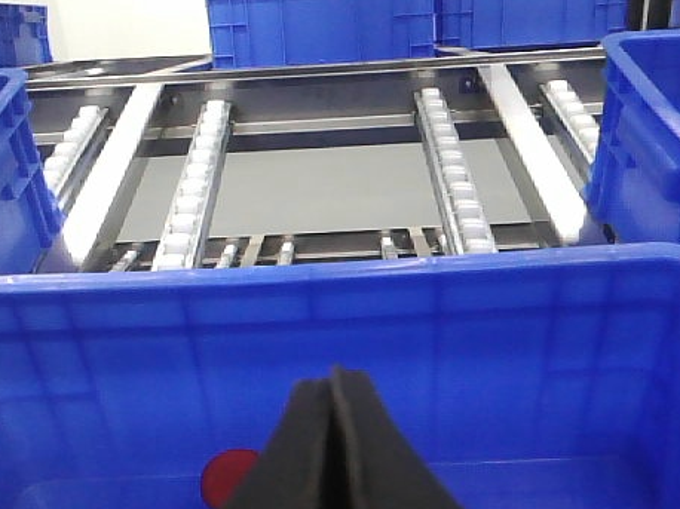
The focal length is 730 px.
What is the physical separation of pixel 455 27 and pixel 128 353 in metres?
1.483

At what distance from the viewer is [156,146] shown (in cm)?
99.4

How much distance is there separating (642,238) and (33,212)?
537mm

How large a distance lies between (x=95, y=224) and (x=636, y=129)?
501 mm

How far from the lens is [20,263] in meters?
0.641

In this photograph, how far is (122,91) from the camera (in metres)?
1.042

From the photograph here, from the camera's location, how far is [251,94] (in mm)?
1057

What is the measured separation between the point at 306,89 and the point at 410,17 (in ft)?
1.508

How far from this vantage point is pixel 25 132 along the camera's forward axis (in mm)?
659

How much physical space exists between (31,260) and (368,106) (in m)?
0.566

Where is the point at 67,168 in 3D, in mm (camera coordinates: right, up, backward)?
(-333, 105, -883)

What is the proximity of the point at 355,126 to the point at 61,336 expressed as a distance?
0.721 meters

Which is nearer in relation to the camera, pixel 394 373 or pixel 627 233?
pixel 394 373

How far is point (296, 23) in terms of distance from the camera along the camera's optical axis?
140.5 centimetres

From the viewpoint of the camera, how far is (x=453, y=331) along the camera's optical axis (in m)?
0.419

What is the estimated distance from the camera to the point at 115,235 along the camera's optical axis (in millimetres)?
757

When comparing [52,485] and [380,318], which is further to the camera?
[52,485]

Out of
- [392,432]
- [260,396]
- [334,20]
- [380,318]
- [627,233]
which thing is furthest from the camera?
[334,20]

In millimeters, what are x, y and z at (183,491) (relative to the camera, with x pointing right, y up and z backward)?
(-101, -153, -476)

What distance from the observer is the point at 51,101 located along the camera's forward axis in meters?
1.046

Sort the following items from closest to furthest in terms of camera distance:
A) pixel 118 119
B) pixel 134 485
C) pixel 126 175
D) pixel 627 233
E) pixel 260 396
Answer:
pixel 260 396 < pixel 134 485 < pixel 627 233 < pixel 126 175 < pixel 118 119

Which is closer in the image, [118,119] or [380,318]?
[380,318]

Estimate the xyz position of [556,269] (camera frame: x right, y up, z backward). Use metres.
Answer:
(0.116, -0.008, -0.398)
